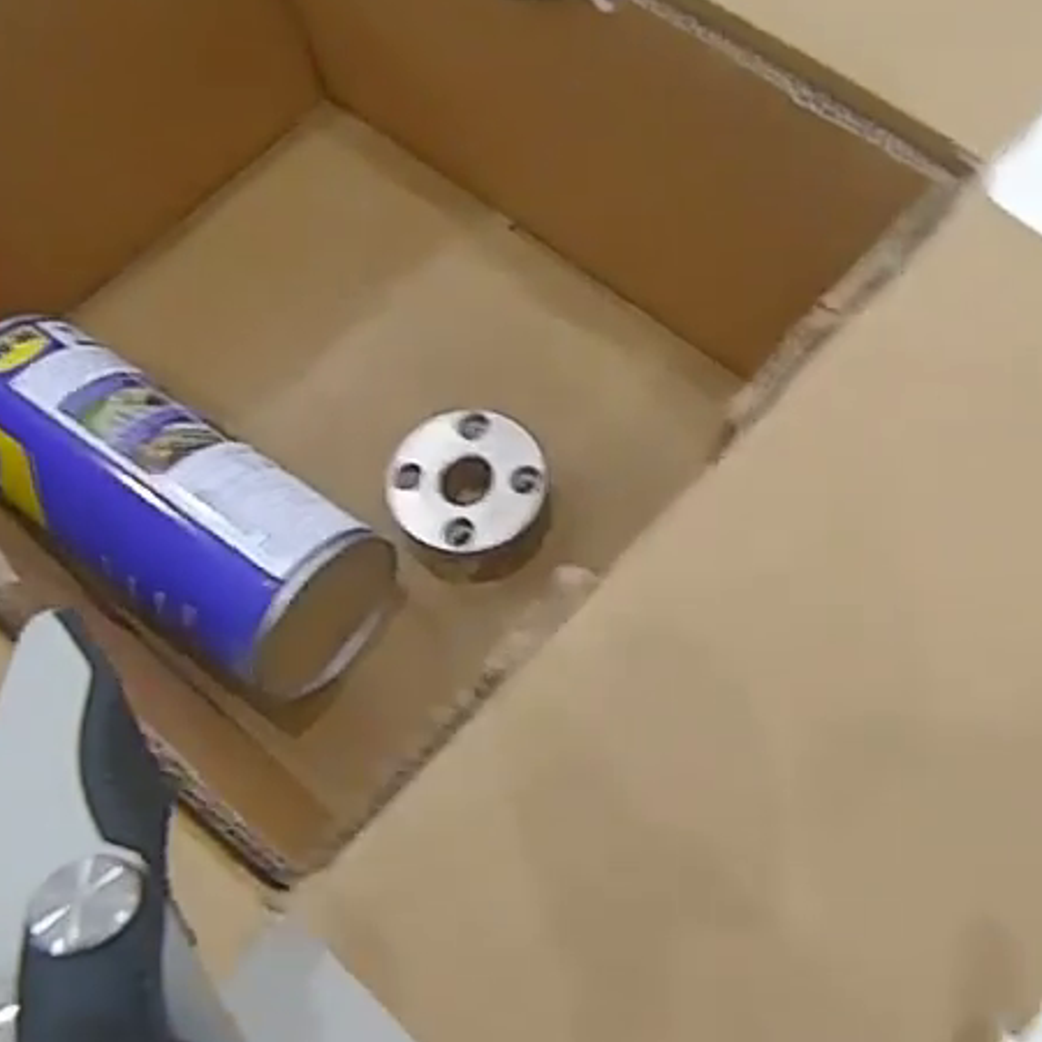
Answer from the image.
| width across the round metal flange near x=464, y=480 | 6 cm. |
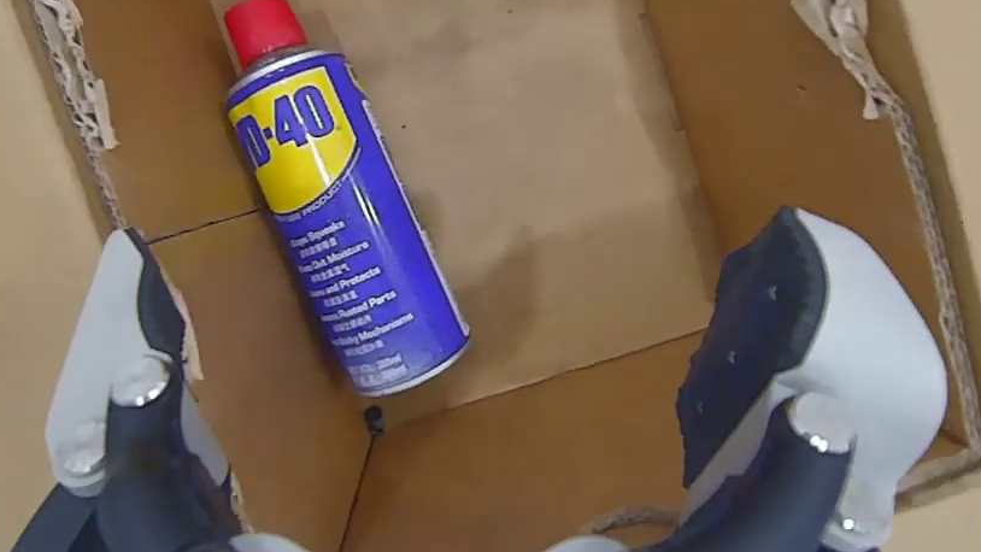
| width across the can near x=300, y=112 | 6 cm. |
